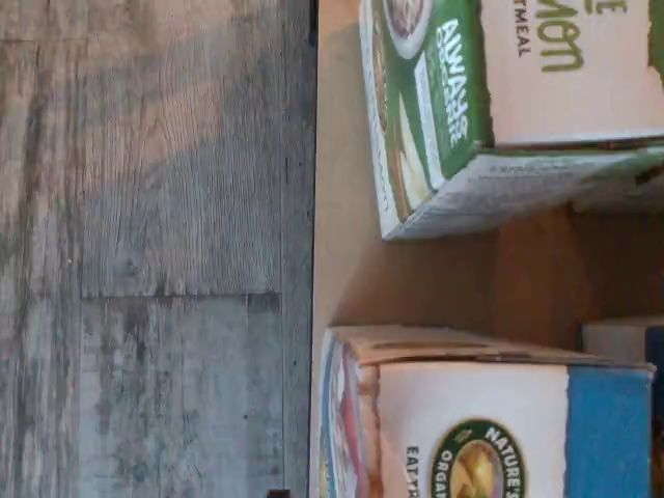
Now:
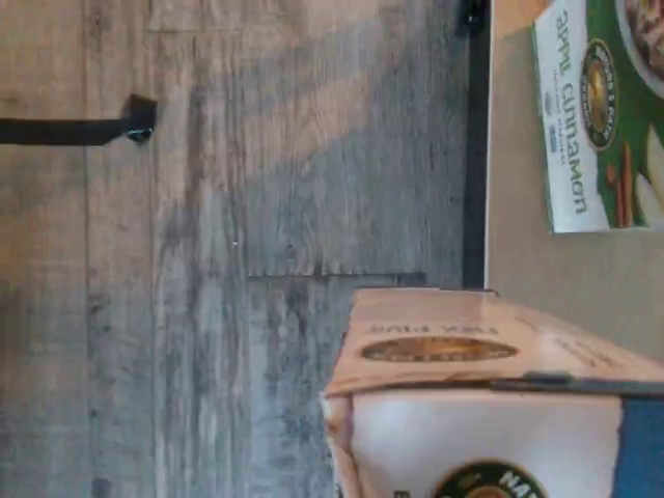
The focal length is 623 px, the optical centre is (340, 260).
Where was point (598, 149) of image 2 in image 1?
[384, 134]
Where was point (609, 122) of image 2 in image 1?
[385, 101]
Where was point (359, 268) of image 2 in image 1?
[206, 287]
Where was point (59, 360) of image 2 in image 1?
out of view
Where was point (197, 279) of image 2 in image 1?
[26, 300]
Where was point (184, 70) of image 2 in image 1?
[26, 79]
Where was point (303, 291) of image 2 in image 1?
[143, 313]
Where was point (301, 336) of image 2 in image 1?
[139, 363]
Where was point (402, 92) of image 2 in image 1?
[255, 102]
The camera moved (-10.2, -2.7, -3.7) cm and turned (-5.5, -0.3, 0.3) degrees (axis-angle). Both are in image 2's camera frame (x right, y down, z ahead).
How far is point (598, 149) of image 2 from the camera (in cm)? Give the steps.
Same point in image 1: (384, 134)
Lens distortion: small
Without the rotation = (384, 134) rotated by (5.5, 0.3, -0.3) degrees = (388, 70)
Disparity in x = 388 - 598 = -210 px
Pixels from centre = 388 - 340 = 48 px
Depth = (focal length · move right - pixels from centre · move ahead) / disparity = (623 · (-10.2) - 48 · (-3.7)) / (-210) = (-6354.6 - (-177.6)) / (-210) = -6177 / (-210) = 29.4 cm
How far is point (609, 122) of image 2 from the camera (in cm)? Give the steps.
Same point in image 1: (385, 101)
Lens distortion: small
Without the rotation = (385, 101) rotated by (5.5, 0.3, -0.3) degrees = (389, 35)
Disparity in x = 389 - 609 = -220 px
Pixels from centre = 389 - 340 = 49 px
Depth = (focal length · move right - pixels from centre · move ahead) / disparity = (623 · (-10.2) - 49 · (-3.7)) / (-220) = (-6354.6 - (-181.3)) / (-220) = -6173.3 / (-220) = 28.1 cm
